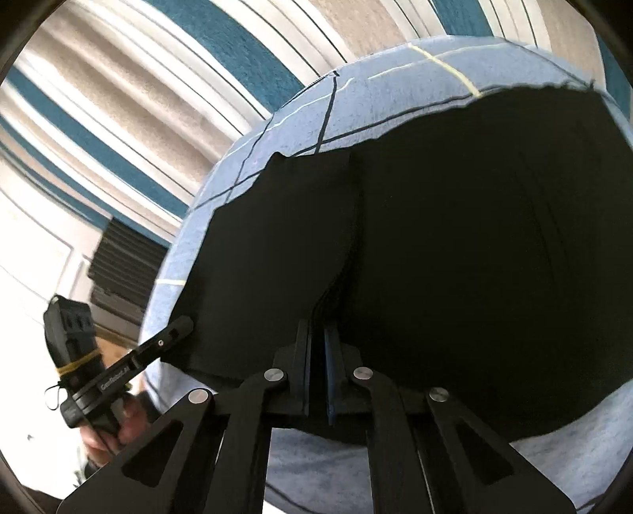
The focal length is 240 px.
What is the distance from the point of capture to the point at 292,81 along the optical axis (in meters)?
0.396

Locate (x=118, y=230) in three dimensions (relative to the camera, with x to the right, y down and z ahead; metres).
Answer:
(-0.984, -0.173, 0.915)

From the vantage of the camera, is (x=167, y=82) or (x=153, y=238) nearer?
(x=167, y=82)

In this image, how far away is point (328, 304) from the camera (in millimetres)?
124

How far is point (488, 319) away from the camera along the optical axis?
77 millimetres

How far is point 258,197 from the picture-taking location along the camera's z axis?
0.750ft

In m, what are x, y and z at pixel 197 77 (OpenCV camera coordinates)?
(-0.288, -0.461, 0.411)

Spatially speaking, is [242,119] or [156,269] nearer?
[242,119]

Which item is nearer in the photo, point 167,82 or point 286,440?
point 286,440

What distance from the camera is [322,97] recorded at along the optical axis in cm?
30.2

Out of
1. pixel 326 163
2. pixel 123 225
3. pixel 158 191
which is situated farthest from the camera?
pixel 123 225

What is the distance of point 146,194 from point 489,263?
3.034ft

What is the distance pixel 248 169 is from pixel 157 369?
288 millimetres

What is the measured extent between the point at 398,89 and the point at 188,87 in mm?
538

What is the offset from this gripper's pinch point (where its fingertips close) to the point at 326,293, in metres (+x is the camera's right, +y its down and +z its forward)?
(0.005, -0.022, -0.002)

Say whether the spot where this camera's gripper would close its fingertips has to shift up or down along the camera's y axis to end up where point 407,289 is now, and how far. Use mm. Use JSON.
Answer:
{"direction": "up", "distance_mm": 26}

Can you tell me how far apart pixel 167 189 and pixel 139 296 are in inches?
27.23

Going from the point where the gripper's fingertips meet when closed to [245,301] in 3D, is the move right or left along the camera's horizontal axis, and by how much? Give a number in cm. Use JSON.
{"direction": "left", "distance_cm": 5.2}

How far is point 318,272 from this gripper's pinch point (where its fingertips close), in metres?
0.034

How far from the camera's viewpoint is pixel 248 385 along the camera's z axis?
71 millimetres

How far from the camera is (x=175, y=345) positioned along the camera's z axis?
20.2 centimetres

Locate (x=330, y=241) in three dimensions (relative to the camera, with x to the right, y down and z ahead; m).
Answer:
(0.010, -0.014, 0.144)

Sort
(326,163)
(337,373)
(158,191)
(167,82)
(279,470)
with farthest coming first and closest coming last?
(158,191)
(167,82)
(326,163)
(279,470)
(337,373)

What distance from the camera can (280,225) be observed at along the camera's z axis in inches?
7.21

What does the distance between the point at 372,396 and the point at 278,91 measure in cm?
55.7

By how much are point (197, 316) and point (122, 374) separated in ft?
0.336

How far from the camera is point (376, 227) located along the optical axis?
0.423 ft
